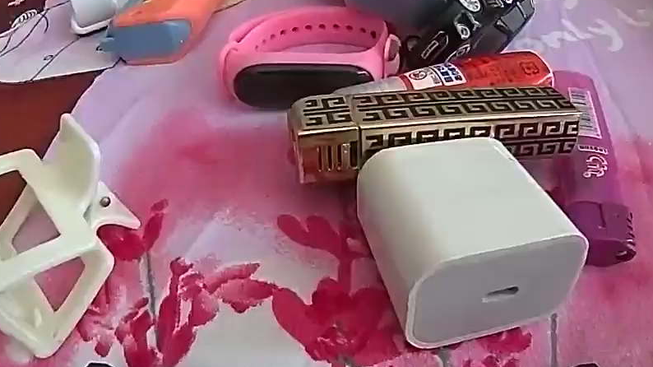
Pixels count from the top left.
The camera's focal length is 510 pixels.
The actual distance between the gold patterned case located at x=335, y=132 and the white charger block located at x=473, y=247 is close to 46 mm.
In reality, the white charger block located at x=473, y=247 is 42 mm wide.
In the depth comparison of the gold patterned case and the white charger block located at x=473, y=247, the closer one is the white charger block.
